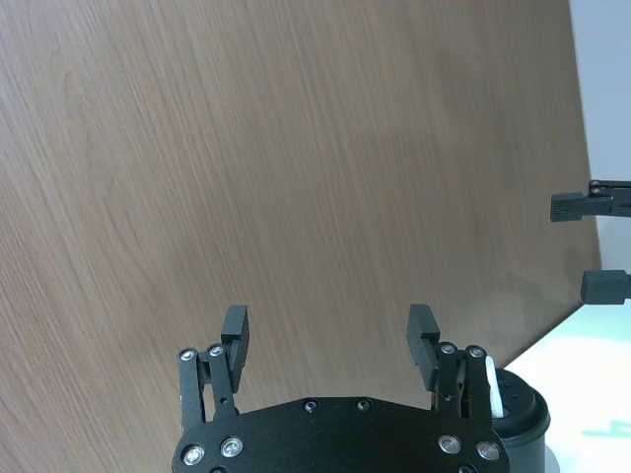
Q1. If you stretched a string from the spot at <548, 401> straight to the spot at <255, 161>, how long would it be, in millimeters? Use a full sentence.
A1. The segment joining the spot at <548, 401> and the spot at <255, 161> has a length of 456 millimeters.

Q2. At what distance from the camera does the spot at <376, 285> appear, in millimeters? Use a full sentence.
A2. The distance between the lens and the spot at <376, 285> is 438 millimeters.

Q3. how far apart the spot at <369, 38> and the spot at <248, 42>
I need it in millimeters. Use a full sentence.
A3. The spot at <248, 42> lies at a distance from the spot at <369, 38> of about 137 millimeters.

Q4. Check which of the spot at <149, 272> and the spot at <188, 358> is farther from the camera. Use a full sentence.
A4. Of the spot at <149, 272> and the spot at <188, 358>, the camera is farther from the spot at <149, 272>.

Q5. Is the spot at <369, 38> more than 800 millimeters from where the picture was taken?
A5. no

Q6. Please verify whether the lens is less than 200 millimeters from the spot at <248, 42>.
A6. no

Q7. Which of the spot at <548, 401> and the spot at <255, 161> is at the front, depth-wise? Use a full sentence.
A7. Out of the spot at <548, 401> and the spot at <255, 161>, closest to the camera is the spot at <255, 161>.

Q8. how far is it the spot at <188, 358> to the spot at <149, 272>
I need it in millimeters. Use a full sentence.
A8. The estimated distance from the spot at <149, 272> to the spot at <188, 358> is 181 millimeters.

